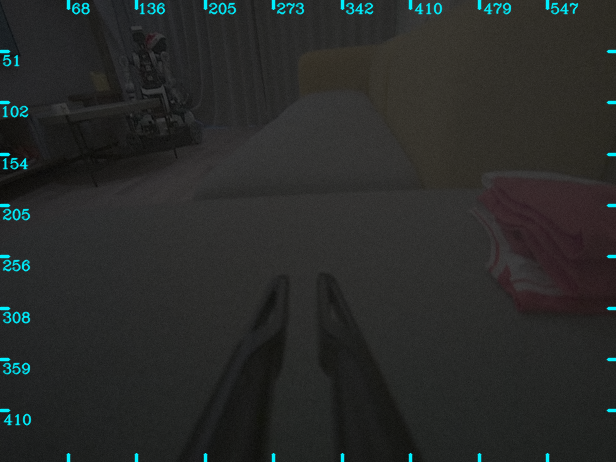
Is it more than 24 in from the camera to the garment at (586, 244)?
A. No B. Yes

A

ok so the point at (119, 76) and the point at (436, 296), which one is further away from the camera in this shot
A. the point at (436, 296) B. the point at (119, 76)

B

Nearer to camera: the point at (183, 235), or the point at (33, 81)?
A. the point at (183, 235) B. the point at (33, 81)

A

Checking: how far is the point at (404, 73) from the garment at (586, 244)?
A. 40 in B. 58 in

A

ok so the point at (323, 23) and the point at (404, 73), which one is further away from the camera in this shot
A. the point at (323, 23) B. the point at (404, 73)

A

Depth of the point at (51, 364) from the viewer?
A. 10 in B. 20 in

A

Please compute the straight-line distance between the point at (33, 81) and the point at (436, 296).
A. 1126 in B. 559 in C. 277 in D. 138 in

D

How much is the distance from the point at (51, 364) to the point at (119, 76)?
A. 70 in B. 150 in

B

